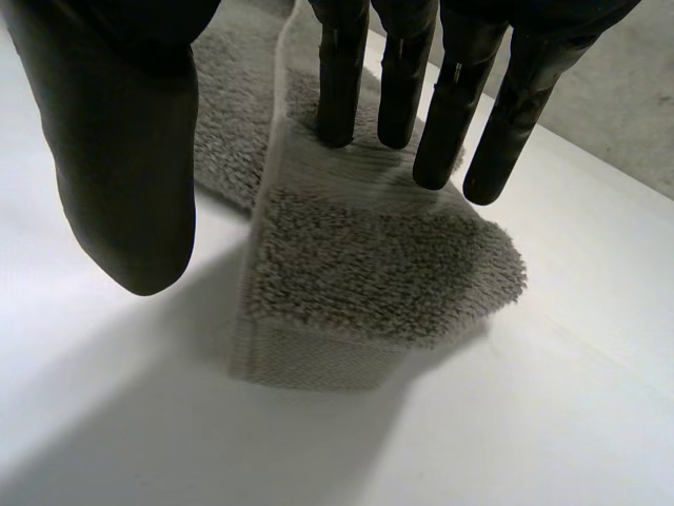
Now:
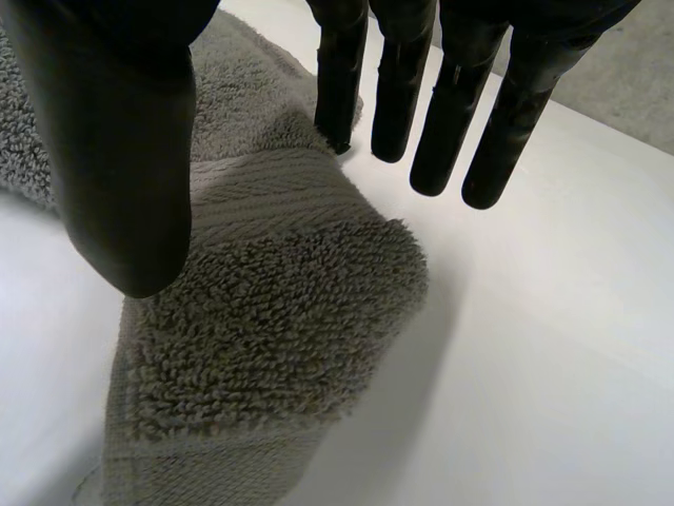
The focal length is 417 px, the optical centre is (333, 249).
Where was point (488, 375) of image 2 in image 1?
[581, 403]
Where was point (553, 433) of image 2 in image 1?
[643, 463]
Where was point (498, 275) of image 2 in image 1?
[579, 318]
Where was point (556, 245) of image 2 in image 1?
[625, 298]
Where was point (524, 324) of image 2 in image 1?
[606, 364]
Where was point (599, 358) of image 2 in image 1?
out of view
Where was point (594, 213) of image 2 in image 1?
[656, 274]
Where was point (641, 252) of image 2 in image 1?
out of view
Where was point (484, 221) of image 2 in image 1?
[562, 269]
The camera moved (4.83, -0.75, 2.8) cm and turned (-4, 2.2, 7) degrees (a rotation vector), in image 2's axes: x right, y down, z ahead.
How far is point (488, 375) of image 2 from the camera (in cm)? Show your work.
Same point in image 1: (581, 403)
Lens distortion: small
With the camera's turn undone = (581, 403) rotated by (4, -2.2, -7) degrees = (569, 339)
Shift in x = 569 − 488 = 81 px
Pixels from centre = 569 − 333 = 236 px
Depth = (focal length × move right − pixels from centre × move ahead) ÷ shift = (417 × 4.83 − 236 × 2.8) ÷ 81 = (2014.11 − 660.8) ÷ 81 = 1353.31 ÷ 81 = 16.7 cm
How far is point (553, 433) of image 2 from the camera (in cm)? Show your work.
Same point in image 1: (643, 463)
Lens distortion: small
With the camera's turn undone = (643, 463) rotated by (4, -2.2, -7) degrees = (631, 387)
Shift in x = 631 − 553 = 78 px
Pixels from centre = 631 − 333 = 298 px
Depth = (focal length × move right − pixels from centre × move ahead) ÷ shift = (417 × 4.83 − 298 × 2.8) ÷ 78 = (2014.11 − 834.4) ÷ 78 = 1179.71 ÷ 78 = 15.1 cm
